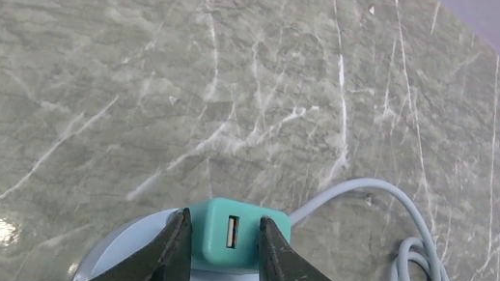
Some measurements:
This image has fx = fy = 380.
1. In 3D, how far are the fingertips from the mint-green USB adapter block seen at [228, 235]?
Roughly 0.004 m.
